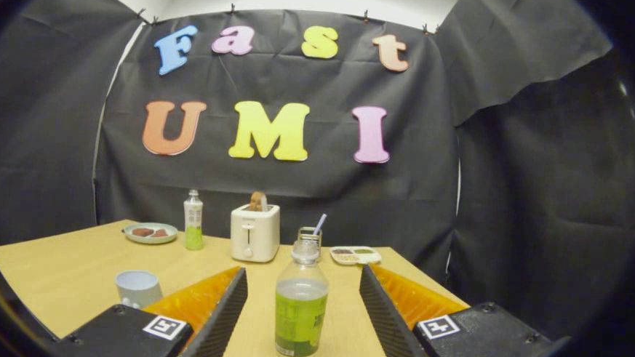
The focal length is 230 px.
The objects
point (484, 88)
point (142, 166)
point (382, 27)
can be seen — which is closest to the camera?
point (484, 88)

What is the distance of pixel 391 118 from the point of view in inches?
37.28

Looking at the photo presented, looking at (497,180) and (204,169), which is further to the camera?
(204,169)

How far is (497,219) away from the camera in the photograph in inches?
25.90

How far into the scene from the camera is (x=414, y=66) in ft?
3.154

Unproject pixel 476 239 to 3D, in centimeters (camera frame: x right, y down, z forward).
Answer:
(64.8, 28.4, 75.4)

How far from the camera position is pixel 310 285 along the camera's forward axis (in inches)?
8.74

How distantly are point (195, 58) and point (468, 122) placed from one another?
133.4cm

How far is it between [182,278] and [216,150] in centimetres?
62.9

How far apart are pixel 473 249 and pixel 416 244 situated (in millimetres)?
261

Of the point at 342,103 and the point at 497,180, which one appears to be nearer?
the point at 497,180

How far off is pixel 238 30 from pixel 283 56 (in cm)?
35.0

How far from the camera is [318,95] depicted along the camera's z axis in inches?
37.93

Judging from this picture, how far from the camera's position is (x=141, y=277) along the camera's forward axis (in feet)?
0.831

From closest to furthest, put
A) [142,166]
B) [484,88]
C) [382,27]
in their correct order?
[484,88] → [142,166] → [382,27]

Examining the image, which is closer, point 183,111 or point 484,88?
point 484,88

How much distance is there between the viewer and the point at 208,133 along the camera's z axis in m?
0.900

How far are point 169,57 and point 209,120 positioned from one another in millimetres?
562

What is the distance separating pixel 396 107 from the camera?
0.947 meters

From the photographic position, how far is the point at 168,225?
2.762 ft

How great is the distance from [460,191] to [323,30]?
3.677 feet

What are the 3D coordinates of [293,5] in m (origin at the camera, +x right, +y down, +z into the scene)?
(-0.124, -1.172, 1.000)

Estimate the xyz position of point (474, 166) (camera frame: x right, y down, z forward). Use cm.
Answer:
(64.6, -5.5, 80.2)
